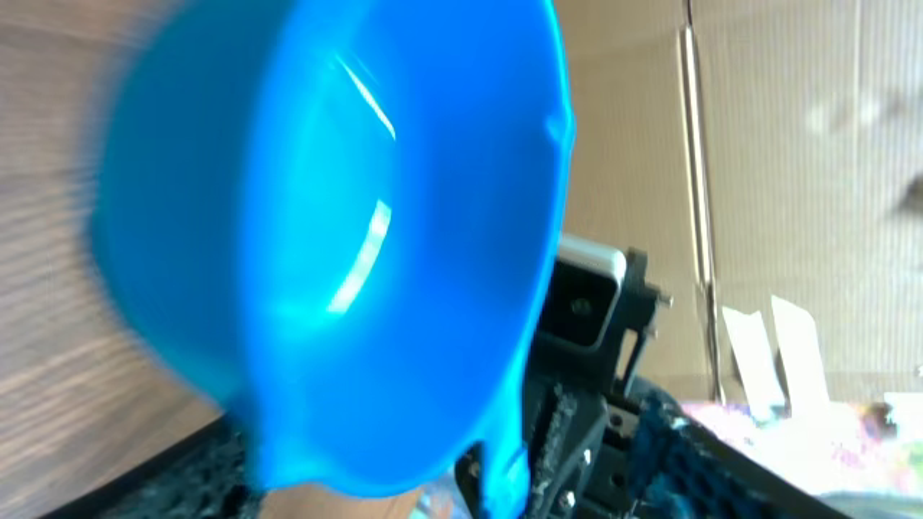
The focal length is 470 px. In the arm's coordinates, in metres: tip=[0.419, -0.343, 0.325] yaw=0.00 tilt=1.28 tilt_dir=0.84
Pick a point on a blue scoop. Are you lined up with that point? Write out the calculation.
Blue scoop: pixel (392, 278)
Going straight down, the gripper lands at: (455, 425)
Error right in the picture: about 0.007 m, ignoring height (the point only appears left of the landing spot because of the viewpoint)
Error up in the picture: about 0.036 m
Picture right, in the arm's axes = (cos(yaw), sin(yaw)) = (cos(0.00), sin(0.00)) = (1.000, 0.000)
Picture up, in the arm's axes = (-sin(yaw), cos(yaw)) = (0.000, 1.000)
Move = error right * picture right + error up * picture up = 0.007 * (1.000, 0.000) + 0.036 * (0.000, 1.000) = (0.007, 0.036) m
New position = tip + move = (0.419, -0.343) + (0.007, 0.036) = (0.426, -0.307) m
Length of the move = sqrt(0.007^2 + 0.036^2) = 0.037 m
Lined up (within 0.02 m)? 0.037 >= 0.02, so no
